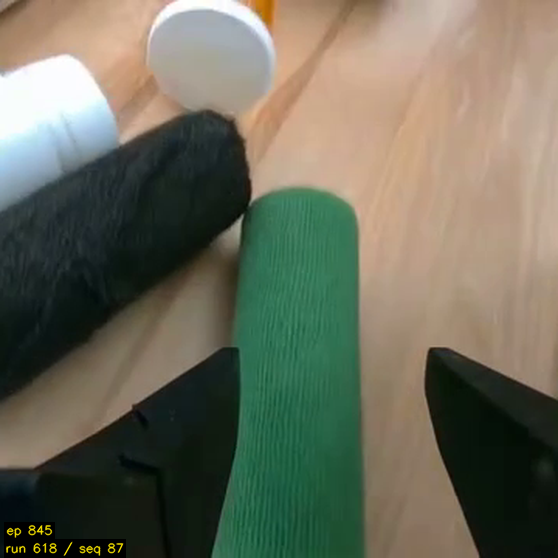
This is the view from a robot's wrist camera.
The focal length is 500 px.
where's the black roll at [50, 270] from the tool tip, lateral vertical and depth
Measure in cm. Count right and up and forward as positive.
[-6.5, +1.7, +1.4]
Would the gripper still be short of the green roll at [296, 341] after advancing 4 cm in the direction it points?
No
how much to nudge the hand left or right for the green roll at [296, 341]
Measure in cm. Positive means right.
-0.7
